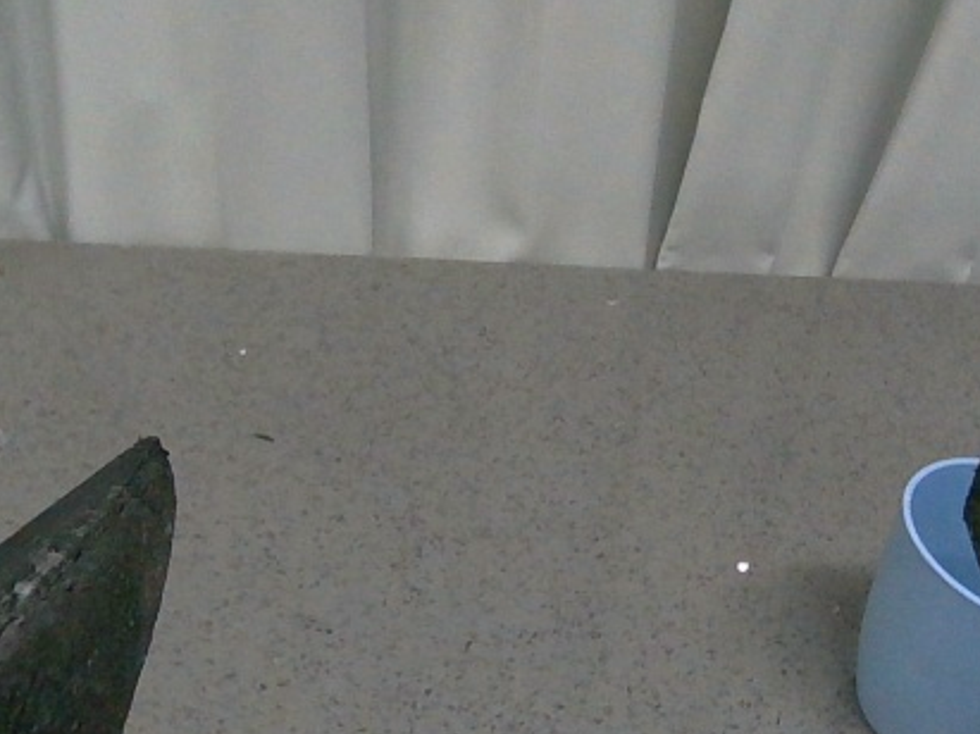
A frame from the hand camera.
With respect to the gripper tips, the lateral displacement of the blue cup @ x=909, y=642 is 15.0 cm right.
The approach depth from the fingertips to the blue cup @ x=909, y=642 is about 16.0 cm.
To point right at the blue cup @ x=909, y=642, the image-frame shift for the gripper is down.
